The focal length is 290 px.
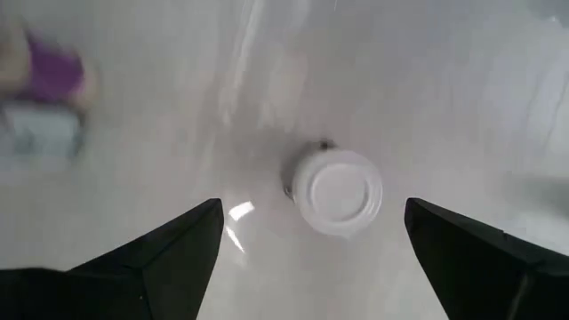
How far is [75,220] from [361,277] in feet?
0.833

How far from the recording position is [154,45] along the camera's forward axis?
24.0 cm

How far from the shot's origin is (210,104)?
0.246 m

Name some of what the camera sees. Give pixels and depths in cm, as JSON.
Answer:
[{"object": "white-lidded spice jar", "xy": [338, 190], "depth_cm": 14.6}]

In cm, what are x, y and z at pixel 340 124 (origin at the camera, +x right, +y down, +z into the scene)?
(4.5, -3.2, 25.5)

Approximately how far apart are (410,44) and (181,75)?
0.202 metres

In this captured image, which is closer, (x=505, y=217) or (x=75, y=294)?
(x=75, y=294)

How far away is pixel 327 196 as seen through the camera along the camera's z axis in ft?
0.476

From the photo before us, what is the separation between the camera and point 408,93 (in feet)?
0.848

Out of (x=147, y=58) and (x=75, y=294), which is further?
(x=147, y=58)

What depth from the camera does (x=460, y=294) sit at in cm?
7.7

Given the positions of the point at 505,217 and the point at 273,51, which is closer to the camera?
the point at 273,51

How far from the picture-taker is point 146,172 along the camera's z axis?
0.244 meters

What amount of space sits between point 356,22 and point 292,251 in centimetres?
20.9

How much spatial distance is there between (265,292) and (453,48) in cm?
27.8

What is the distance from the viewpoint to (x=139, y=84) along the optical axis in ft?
0.789

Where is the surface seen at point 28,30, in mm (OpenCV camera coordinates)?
(-213, -105, 232)

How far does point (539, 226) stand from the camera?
0.899 feet
